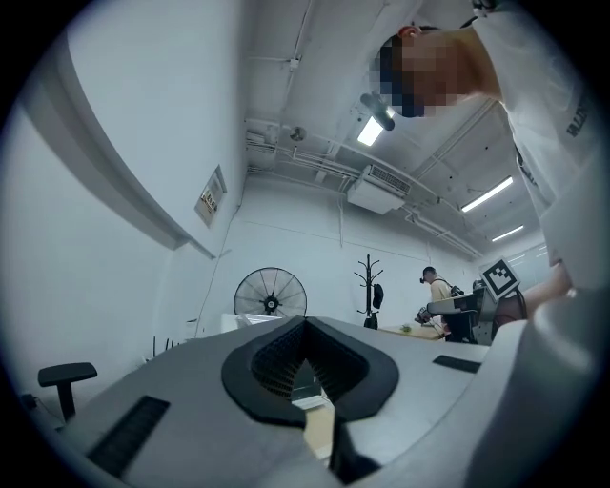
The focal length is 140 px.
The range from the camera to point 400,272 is 248.8 centimeters.
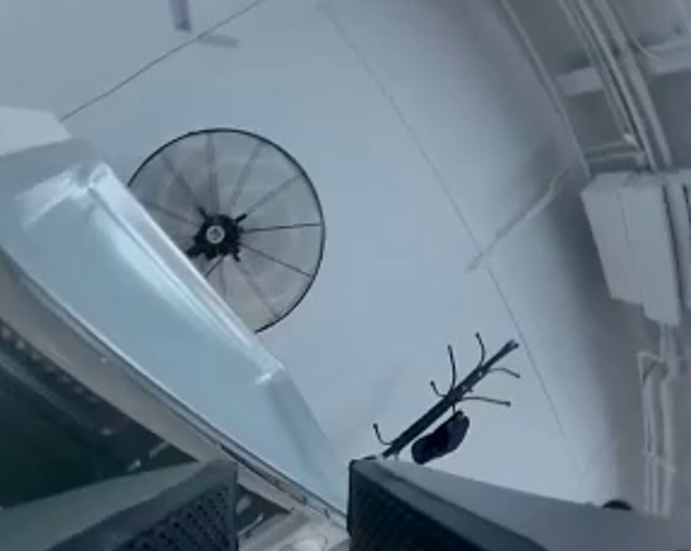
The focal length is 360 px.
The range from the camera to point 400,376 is 204.3 centimeters.
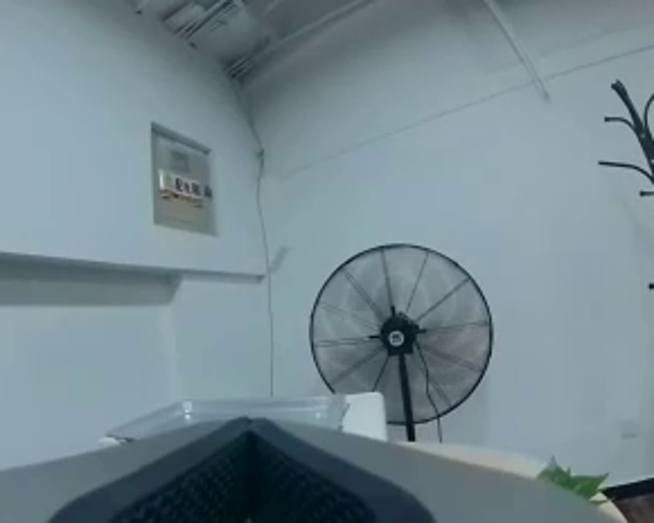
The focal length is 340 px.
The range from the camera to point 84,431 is 103.5 centimeters.
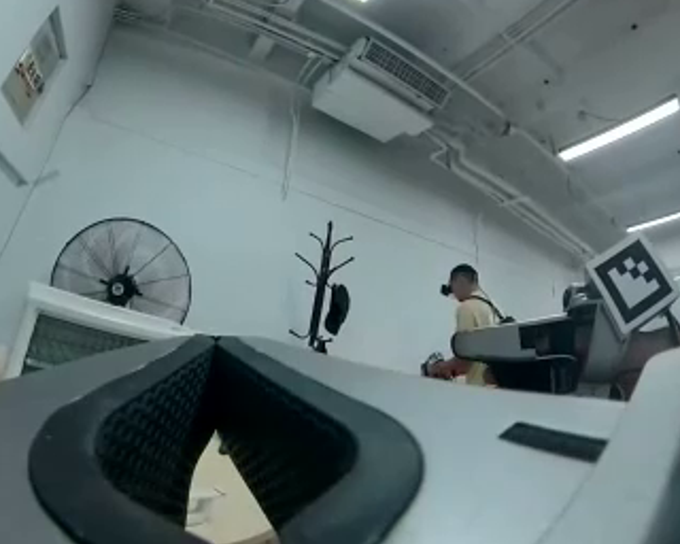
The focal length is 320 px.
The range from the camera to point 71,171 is 150.8 centimeters.
